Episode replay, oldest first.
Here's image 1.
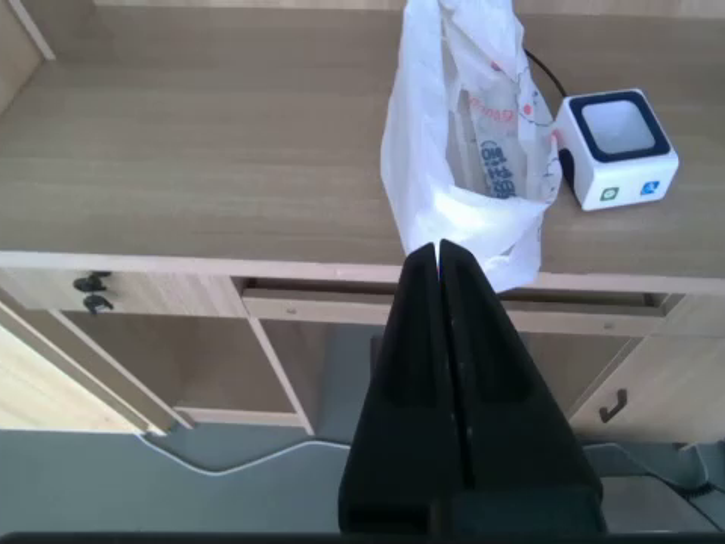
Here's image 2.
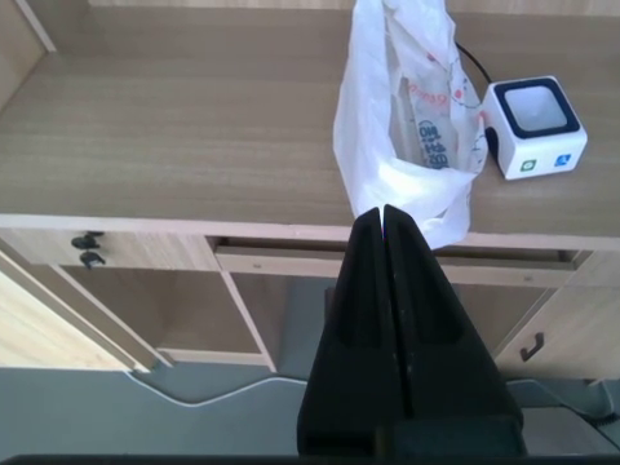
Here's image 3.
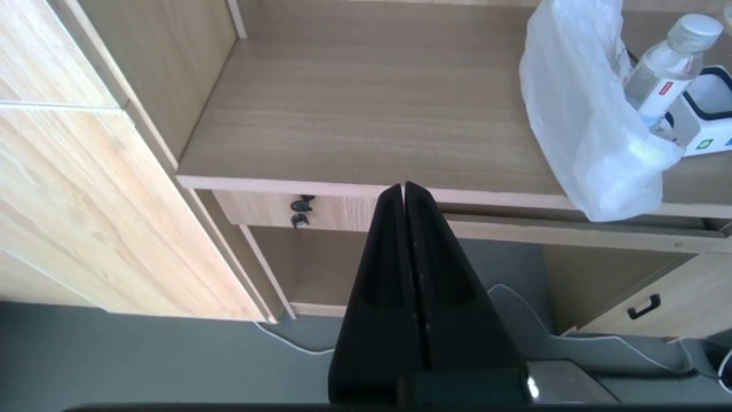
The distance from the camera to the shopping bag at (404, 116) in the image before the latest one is 59.1 cm.
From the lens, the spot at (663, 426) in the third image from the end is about 86.4 cm away.
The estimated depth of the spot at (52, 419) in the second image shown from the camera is 109.4 cm.
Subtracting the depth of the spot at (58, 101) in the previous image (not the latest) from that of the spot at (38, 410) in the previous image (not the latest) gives 46.3 cm.
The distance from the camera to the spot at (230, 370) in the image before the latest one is 114.1 cm.
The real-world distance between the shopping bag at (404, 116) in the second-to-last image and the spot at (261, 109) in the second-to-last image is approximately 20.1 cm.
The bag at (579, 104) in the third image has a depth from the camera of 44.1 cm.
